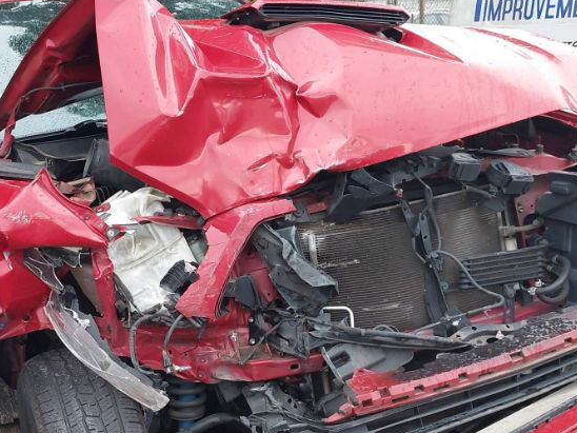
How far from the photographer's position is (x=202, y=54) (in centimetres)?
243

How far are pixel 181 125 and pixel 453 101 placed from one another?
0.86 metres

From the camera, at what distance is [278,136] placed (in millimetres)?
2342

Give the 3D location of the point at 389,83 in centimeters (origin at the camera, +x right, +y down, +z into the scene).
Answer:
(30, -39, 248)

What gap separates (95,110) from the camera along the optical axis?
124 inches

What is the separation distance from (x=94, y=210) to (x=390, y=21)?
46.8 inches

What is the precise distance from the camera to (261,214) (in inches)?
85.9

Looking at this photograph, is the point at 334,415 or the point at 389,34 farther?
the point at 389,34

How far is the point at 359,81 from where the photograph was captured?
2.44 metres

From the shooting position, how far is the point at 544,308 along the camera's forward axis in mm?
2943

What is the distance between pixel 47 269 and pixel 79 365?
11.9 inches

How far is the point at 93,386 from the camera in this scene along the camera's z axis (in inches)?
87.6

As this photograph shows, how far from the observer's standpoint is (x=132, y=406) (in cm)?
222

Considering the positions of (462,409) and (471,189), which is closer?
(462,409)

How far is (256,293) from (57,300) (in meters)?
0.57

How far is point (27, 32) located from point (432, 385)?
2175mm

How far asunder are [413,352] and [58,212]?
43.2 inches

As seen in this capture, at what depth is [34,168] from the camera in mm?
2360

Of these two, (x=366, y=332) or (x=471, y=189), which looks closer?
(x=366, y=332)

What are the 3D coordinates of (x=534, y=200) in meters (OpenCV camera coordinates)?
(0.89, -0.05, 3.07)

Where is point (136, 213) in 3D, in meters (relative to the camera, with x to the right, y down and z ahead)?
(-0.43, -0.01, 2.25)
